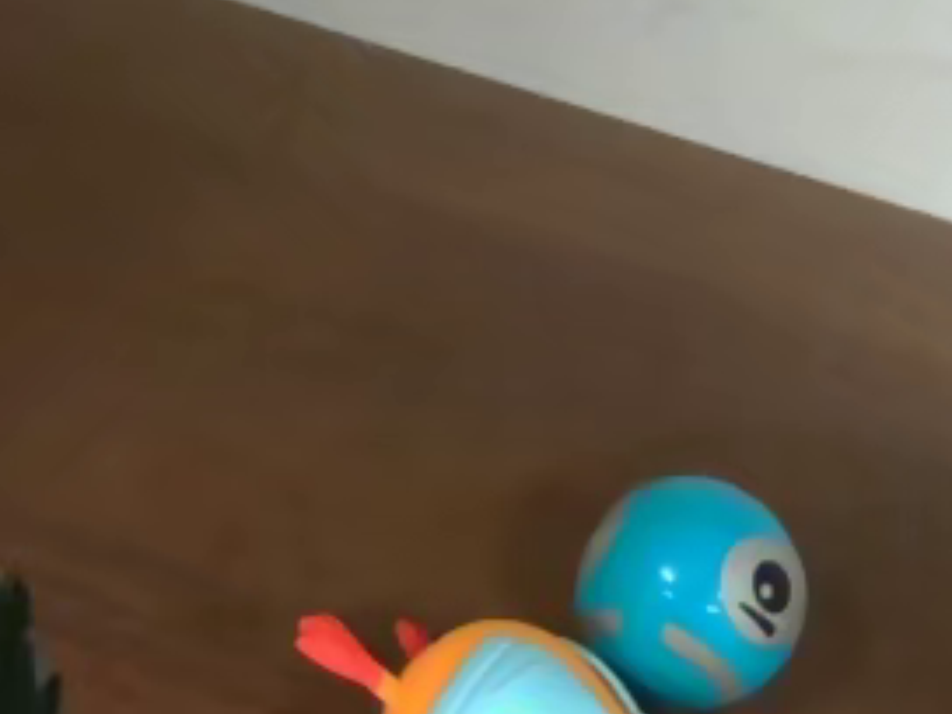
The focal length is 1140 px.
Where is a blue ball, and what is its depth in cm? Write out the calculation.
Location: (691, 572)
Edge pixels: (611, 511), (774, 675)
Size in the image = √((774 - 611)² + (675 - 511)²) = 231 px
Real size ≈ 5.5 cm
Distance = focal length · real size / size in the image = 1140 · 5.5 / 231 = 27.1 cm
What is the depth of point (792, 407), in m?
0.432
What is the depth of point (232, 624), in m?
0.290
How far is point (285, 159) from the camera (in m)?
0.506
